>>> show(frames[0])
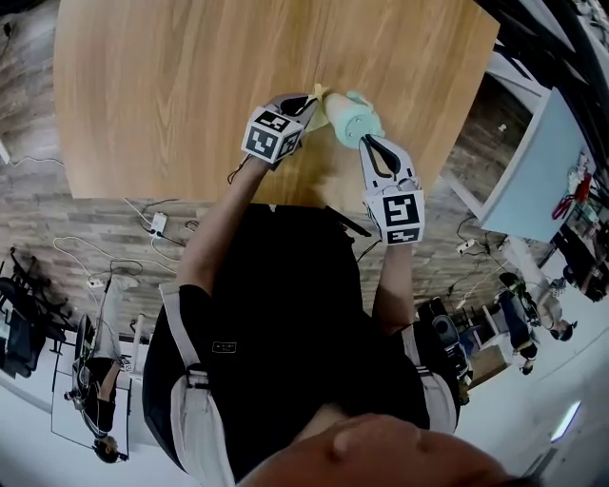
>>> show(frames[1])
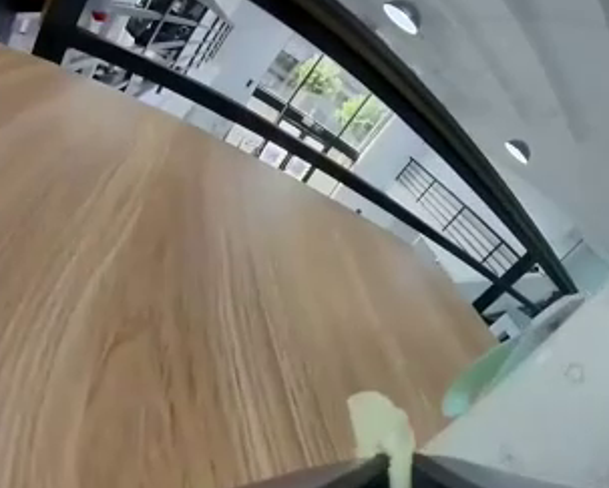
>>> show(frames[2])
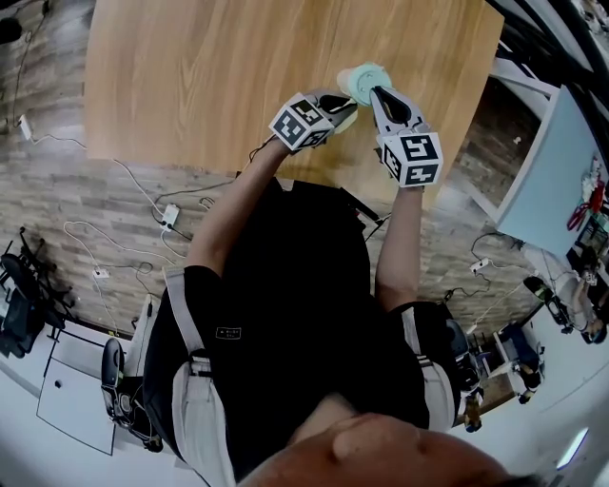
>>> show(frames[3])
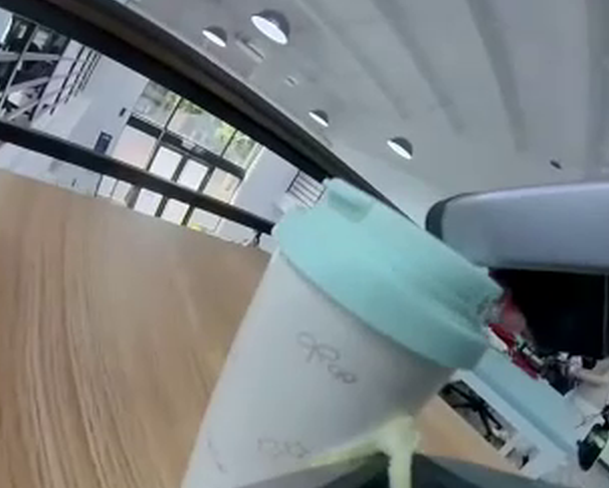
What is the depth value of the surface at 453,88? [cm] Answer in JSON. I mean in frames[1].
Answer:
{"answer_cm": 613.8}
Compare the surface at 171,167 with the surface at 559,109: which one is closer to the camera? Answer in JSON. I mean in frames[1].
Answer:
{"answer": "surface at 171,167"}
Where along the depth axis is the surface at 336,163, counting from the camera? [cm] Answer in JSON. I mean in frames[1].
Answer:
{"answer_cm": 65.0}
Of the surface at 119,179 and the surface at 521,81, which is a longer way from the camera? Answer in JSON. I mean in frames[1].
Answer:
{"answer": "surface at 521,81"}
